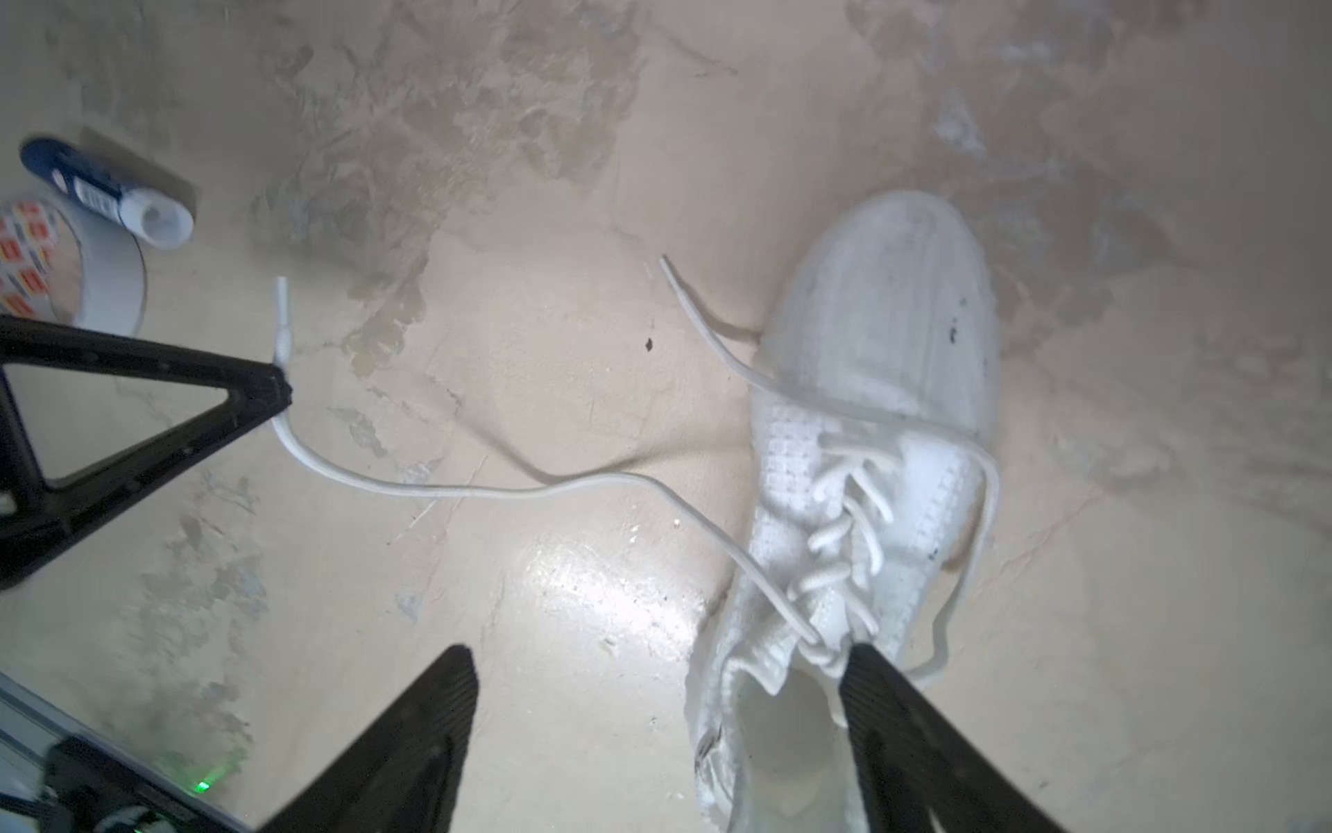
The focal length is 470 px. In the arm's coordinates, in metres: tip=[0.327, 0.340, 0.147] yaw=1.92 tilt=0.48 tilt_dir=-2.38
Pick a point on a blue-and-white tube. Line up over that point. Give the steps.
Blue-and-white tube: pixel (108, 195)
Going straight down, the gripper lands at: (711, 515)
Offset right in the picture ≈ -0.319 m
Offset up in the picture ≈ 0.156 m
Picture right, in the arm's axes = (cos(yaw), sin(yaw)) = (cos(1.92), sin(1.92)) = (-0.342, 0.940)
Picture up, in the arm's axes = (-sin(yaw), cos(yaw)) = (-0.940, -0.342)
Move = offset right × picture right + offset up × picture up = -0.319 × (-0.342, 0.940) + 0.156 × (-0.940, -0.342) = (-0.038, -0.353) m
Target = tip + move = (0.327, 0.340) + (-0.038, -0.353) = (0.289, -0.013) m
Distance to move = √((-0.038)² + (-0.353)²) = 0.355 m
Lined up before moving (within 0.02 m)? 0.355 ≥ 0.02, so no
